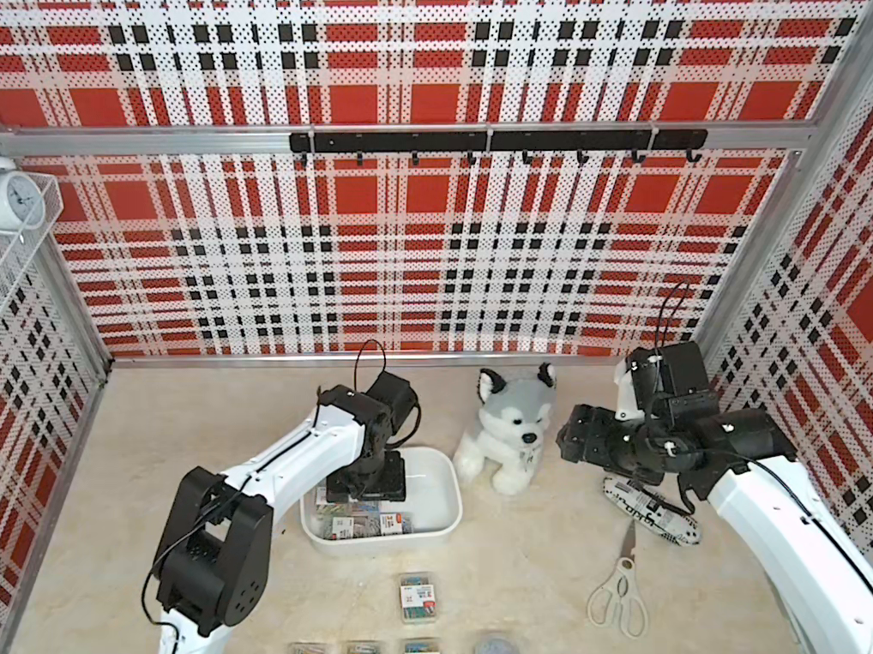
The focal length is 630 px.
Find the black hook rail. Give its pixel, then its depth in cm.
(526, 144), 91.2 cm
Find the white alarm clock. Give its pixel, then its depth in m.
(3, 197), 0.810 m
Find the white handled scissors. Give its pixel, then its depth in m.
(623, 595), 0.923 m
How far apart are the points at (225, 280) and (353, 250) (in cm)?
24.2
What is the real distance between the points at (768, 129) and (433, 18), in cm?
51.5
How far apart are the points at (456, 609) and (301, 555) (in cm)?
24.8
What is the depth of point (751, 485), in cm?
50.1
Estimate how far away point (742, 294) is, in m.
1.11
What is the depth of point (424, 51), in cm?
84.2
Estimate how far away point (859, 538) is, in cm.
87.0
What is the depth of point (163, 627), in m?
0.60
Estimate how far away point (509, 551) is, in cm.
97.9
